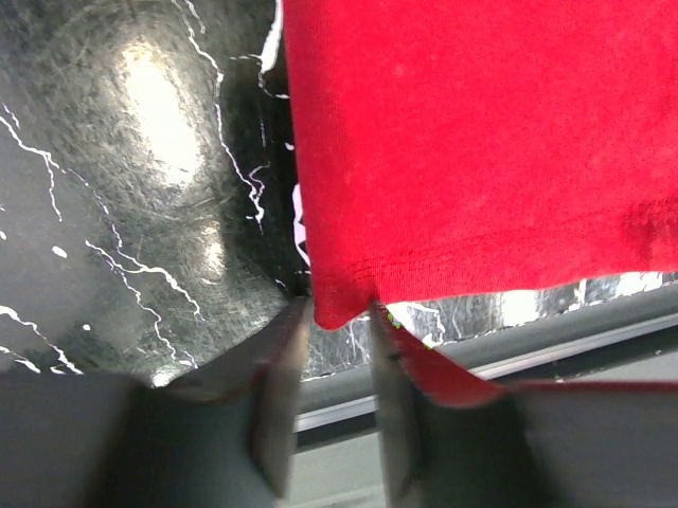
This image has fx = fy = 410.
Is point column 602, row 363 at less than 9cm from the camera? Nope.
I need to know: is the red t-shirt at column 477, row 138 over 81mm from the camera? Yep.
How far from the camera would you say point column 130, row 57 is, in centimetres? 10.4cm.
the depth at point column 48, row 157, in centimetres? 11.3cm.
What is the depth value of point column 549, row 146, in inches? 5.1in.
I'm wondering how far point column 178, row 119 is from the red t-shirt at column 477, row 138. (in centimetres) 8.7cm.
